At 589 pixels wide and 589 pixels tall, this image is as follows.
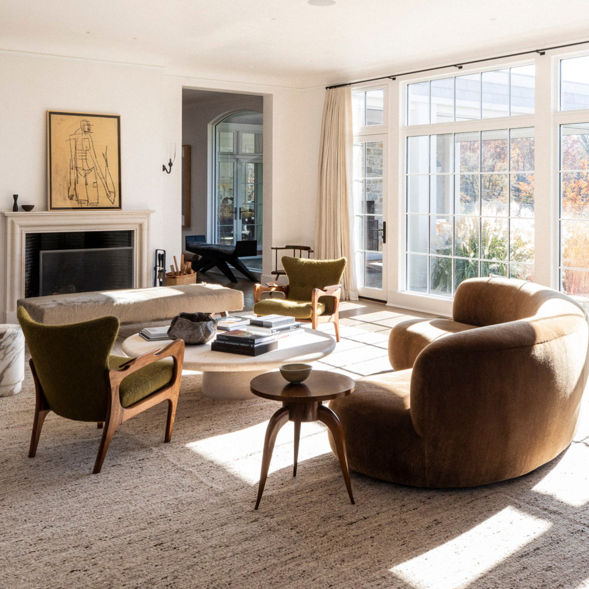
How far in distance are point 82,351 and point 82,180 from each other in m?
4.81

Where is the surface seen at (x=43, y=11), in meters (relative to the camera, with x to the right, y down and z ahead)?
(-2.19, -2.47, 5.94)

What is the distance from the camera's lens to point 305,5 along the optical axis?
225 inches

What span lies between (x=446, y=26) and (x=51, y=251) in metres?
4.75

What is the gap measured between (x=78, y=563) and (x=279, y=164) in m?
7.52

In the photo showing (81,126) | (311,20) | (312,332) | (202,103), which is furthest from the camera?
(202,103)

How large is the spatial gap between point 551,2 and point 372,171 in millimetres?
3517

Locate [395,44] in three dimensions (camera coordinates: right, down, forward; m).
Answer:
(1.07, -2.65, 7.23)

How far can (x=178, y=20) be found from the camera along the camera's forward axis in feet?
20.5

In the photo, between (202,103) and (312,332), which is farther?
(202,103)

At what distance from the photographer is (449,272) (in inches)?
311

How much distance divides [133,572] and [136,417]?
1834mm

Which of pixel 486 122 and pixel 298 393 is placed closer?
pixel 298 393

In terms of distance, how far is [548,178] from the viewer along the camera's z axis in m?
6.66

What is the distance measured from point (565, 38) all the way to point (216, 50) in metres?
3.60

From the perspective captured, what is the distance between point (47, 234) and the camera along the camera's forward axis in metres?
7.58

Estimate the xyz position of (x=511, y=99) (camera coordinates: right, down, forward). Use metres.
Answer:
(2.24, -2.01, 7.04)

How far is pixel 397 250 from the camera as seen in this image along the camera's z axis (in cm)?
847

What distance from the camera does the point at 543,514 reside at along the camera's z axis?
296 cm

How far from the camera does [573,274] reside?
6618mm

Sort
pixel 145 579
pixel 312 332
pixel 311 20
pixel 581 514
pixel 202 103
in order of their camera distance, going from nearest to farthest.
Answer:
pixel 145 579 → pixel 581 514 → pixel 312 332 → pixel 311 20 → pixel 202 103

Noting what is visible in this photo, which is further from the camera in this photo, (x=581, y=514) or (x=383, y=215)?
(x=383, y=215)

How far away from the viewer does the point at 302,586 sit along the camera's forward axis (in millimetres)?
2404
